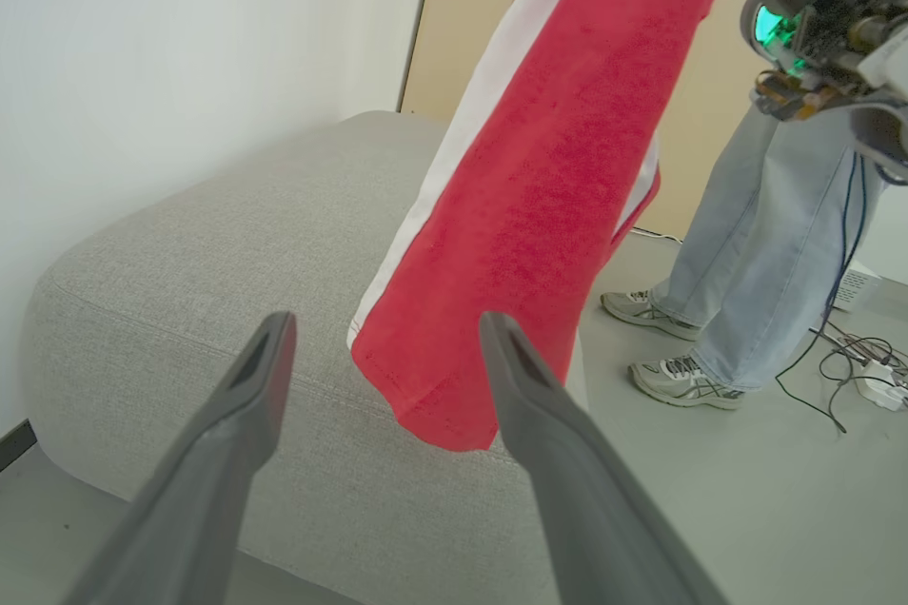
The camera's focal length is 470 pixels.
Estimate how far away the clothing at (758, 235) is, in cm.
85.1
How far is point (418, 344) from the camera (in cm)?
24.3
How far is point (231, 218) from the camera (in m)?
0.509
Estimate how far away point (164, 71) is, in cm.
61.6
